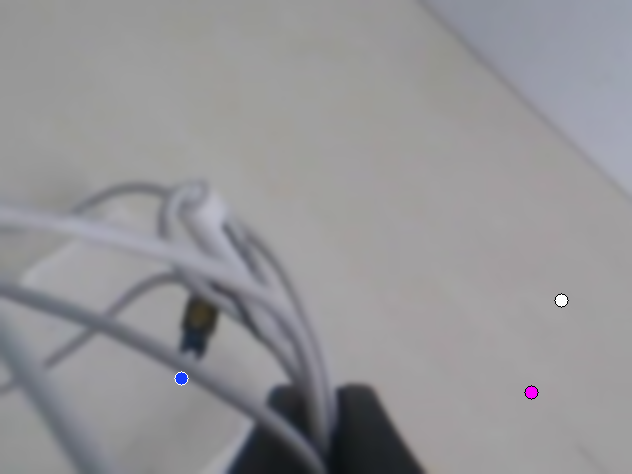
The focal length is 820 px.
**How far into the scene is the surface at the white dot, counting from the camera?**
Approximately 381 mm.

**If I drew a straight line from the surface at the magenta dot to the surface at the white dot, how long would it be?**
approx 52 mm

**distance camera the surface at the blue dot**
298 mm, roughly.

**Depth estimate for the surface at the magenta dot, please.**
Its depth is about 351 mm.

